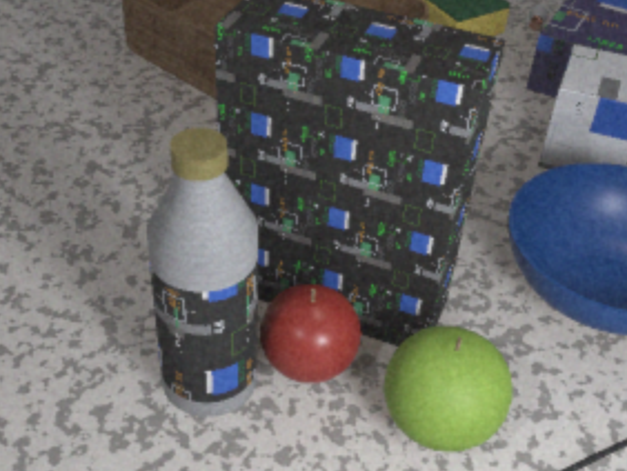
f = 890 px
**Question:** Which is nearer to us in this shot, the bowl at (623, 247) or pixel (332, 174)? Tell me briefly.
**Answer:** For the bowl at (623, 247) versus pixel (332, 174), closer to the camera is pixel (332, 174).

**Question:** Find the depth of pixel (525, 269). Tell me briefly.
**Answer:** The estimated depth of pixel (525, 269) from the camera is 62.6 cm.

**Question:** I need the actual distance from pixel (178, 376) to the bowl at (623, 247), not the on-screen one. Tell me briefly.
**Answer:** Taking depth into account, pixel (178, 376) and the bowl at (623, 247) are 36.9 cm apart.

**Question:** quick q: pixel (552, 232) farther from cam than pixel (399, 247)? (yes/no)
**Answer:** Yes.

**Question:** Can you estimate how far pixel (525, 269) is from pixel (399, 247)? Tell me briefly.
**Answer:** Pixel (399, 247) and pixel (525, 269) are 11.0 cm apart.

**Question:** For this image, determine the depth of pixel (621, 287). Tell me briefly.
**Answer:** Pixel (621, 287) is at a depth of 67.8 cm.

